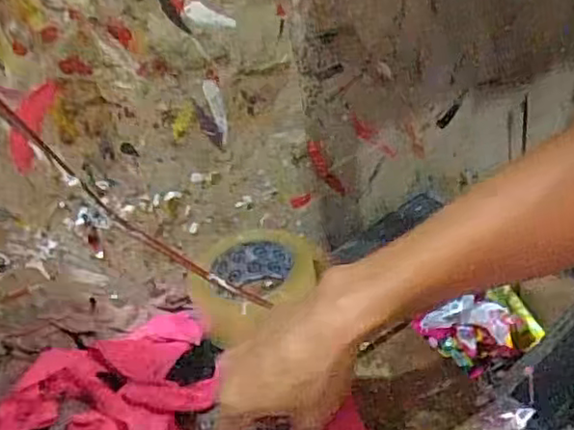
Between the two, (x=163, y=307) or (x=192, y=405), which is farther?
(x=163, y=307)

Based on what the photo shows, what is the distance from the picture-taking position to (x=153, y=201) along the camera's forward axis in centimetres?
57.8

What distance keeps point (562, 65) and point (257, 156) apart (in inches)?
16.96

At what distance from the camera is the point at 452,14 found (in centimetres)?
66.5

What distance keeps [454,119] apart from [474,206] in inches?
14.98

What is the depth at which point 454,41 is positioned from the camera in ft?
2.240

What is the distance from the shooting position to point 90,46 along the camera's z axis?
1.609 ft

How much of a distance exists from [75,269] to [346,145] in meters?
0.281

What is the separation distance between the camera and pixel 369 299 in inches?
14.62

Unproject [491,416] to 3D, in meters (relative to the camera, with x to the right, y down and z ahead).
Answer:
(0.158, 0.155, 0.463)

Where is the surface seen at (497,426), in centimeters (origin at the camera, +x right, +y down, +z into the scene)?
(16.0, 16.1, 45.5)

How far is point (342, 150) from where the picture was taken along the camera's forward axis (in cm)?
66.3

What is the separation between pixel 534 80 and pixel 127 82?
503 mm

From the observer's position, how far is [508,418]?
0.457 m

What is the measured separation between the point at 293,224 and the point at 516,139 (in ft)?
1.136

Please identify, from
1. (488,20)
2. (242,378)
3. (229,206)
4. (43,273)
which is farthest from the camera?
(488,20)

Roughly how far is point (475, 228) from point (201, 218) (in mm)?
301

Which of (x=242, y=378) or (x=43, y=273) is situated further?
(x=43, y=273)

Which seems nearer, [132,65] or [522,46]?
[132,65]

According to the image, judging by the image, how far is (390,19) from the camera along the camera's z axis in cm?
62.7

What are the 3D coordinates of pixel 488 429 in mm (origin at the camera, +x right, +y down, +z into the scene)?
(153, 162, 455)

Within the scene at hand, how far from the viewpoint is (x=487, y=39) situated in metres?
0.700

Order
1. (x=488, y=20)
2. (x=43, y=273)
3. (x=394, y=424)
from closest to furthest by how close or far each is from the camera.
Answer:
(x=394, y=424) < (x=43, y=273) < (x=488, y=20)
